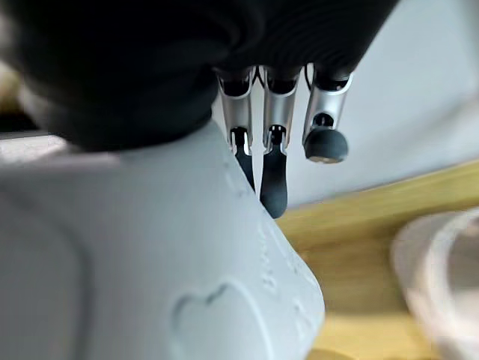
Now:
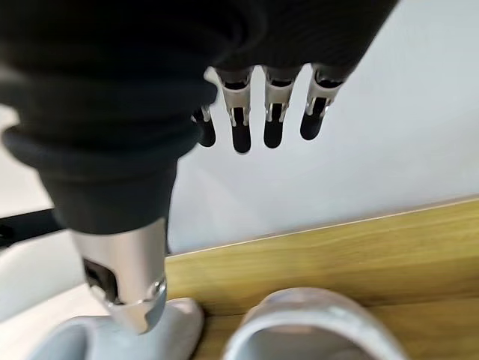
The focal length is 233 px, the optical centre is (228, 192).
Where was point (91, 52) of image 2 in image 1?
on the gripper
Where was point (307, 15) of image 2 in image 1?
on the gripper
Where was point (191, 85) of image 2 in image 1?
on the gripper
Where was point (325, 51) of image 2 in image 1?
on the gripper
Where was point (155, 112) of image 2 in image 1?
on the gripper
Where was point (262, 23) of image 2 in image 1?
on the gripper
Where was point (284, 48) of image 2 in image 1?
on the gripper
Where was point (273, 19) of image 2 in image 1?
on the gripper
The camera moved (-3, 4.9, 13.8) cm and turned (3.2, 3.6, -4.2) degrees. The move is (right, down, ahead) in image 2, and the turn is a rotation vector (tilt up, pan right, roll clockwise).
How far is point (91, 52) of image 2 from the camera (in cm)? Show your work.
In image 1: it moves with the camera, so can't triangulate
Depth ≈ 4.0 cm
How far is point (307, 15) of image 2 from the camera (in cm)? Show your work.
In image 1: it moves with the camera, so can't triangulate
Depth ≈ 5.8 cm
